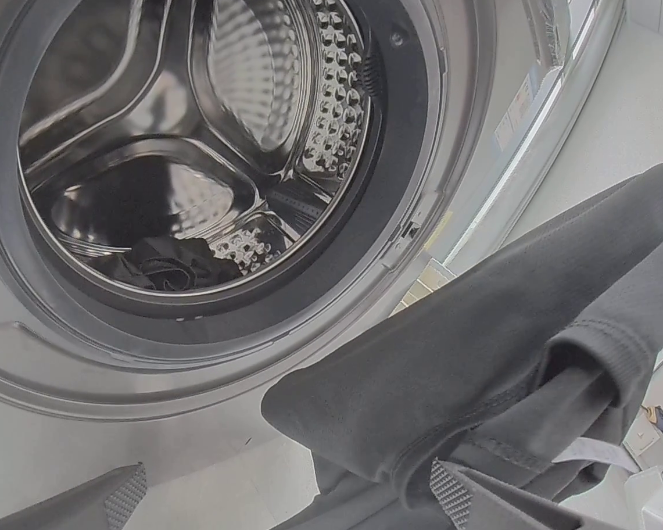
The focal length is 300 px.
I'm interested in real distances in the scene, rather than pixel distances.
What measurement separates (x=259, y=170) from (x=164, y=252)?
250 millimetres

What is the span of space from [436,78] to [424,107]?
0.084 ft

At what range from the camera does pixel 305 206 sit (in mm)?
478

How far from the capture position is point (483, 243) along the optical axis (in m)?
2.005

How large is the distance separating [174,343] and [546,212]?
235.8 centimetres

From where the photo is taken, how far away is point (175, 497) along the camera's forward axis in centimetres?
33.3

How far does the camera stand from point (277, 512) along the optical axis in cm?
39.7

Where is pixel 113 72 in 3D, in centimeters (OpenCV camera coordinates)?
(-24.6, -24.4, 27.8)

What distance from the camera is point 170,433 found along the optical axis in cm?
26.8

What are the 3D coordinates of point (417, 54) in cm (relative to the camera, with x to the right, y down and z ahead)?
(6.5, -15.2, 19.8)

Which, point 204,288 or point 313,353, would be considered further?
point 313,353

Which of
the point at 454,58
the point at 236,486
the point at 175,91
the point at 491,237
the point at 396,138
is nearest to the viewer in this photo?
the point at 454,58

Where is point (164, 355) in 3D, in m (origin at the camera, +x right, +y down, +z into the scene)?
(-0.131, 0.070, 0.207)

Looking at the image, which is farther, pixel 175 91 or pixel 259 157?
pixel 259 157

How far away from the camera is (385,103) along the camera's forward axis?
0.265 meters

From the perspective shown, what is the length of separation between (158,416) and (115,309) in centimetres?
11.5

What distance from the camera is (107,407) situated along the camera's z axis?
0.184 m

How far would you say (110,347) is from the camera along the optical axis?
167 mm

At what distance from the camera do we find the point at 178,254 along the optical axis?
1.164 feet

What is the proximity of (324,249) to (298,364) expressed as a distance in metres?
0.148

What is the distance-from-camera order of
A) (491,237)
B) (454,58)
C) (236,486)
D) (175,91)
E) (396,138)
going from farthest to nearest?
(491,237)
(236,486)
(175,91)
(396,138)
(454,58)

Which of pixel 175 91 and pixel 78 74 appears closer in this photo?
pixel 78 74

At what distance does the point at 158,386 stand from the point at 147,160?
0.319m
